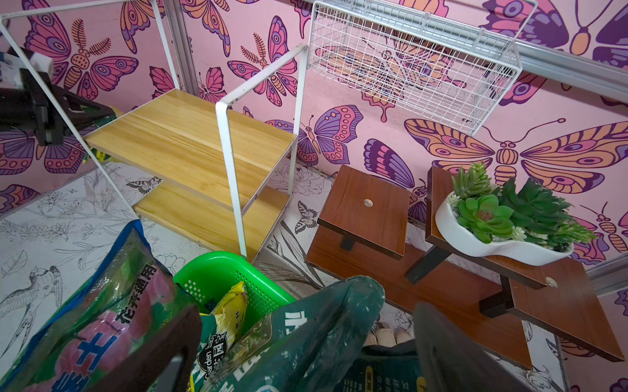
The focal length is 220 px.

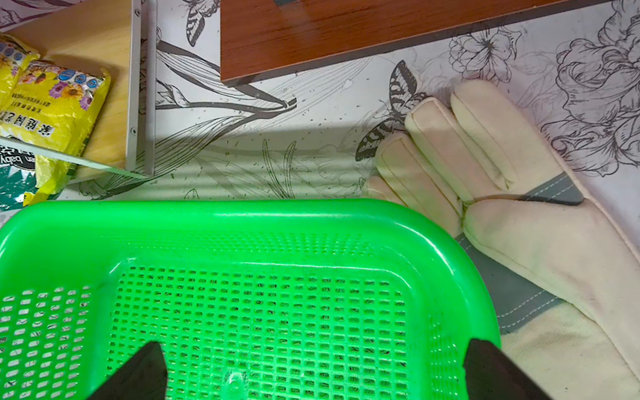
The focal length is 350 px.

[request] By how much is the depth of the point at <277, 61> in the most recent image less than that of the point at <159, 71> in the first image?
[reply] 13.6 inches
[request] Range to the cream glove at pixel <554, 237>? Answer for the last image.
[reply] About 9.3 inches
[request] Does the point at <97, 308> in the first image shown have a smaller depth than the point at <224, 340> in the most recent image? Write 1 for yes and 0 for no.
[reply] 1
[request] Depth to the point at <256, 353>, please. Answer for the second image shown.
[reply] About 12.1 inches
